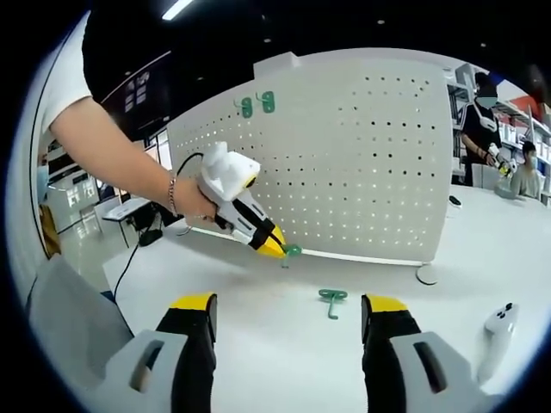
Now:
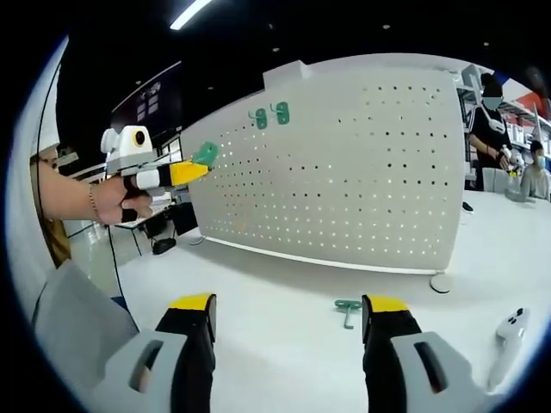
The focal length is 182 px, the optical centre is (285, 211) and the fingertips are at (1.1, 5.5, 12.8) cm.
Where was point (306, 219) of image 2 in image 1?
[290, 208]
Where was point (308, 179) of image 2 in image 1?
[292, 168]
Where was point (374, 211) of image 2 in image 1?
[358, 200]
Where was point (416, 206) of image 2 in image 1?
[402, 197]
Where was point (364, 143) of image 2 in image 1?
[350, 132]
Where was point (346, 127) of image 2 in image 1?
[332, 117]
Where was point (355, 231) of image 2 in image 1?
[340, 220]
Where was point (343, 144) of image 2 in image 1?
[328, 134]
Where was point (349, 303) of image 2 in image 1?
[333, 292]
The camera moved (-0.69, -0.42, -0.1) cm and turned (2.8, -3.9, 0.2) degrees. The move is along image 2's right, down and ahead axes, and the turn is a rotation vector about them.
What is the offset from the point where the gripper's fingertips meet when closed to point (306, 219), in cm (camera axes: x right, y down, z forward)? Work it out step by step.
Match in image 1: (290, 208)
Lens distortion: small
Corrected for the turn = (290, 208) rotated by (-2.8, 3.9, -0.2) degrees = (302, 217)
Shift in x = 302 - 306 = -4 px, too small to triangulate
Depth by eye ≈ 36.4 cm
Right of the camera = (x - centre x) × depth / focal length = (306 - 285) × 36.4 / 182 = 4.2 cm
Down from the camera = (y - centre y) × depth / focal length = (219 - 211) × 36.4 / 182 = 1.6 cm
From the fingertips = (right, down, depth) - fingertips = (4.2, 1.6, 36.4) - (1.1, 5.5, 12.8) = (3.1, -3.9, 23.6) cm
Is that point where the fingertips would close? no
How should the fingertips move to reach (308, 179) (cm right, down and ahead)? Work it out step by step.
Match in image 1: (292, 168)
Lens distortion: small
Corrected for the turn = (292, 168) rotated by (-2.8, 3.9, -0.2) degrees = (304, 177)
Shift in x = 304 - 308 = -4 px, too small to triangulate
Depth by eye ≈ 33.2 cm
Right of the camera = (x - centre x) × depth / focal length = (308 - 285) × 33.2 / 182 = 4.2 cm
Down from the camera = (y - centre y) × depth / focal length = (179 - 211) × 33.2 / 182 = -5.8 cm
From the fingertips = (right, down, depth) - fingertips = (4.2, -5.8, 33.2) - (1.1, 5.5, 12.8) = (3.1, -11.3, 20.4) cm
Is that point where the fingertips would close? no
